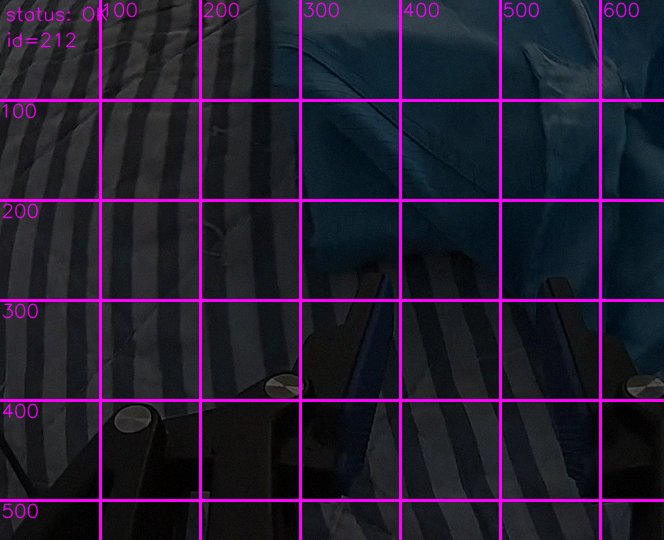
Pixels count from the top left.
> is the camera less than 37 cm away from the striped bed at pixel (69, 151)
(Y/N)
Y.
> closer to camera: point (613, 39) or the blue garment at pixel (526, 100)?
blue garment at pixel (526, 100)
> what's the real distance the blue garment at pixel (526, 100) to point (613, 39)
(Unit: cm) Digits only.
10.6
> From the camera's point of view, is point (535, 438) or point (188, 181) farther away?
point (188, 181)
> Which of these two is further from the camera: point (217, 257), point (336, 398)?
point (217, 257)
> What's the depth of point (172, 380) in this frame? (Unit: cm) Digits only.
19.3
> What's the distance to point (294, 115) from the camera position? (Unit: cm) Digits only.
22.8
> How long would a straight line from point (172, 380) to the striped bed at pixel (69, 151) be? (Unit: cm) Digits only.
12.4
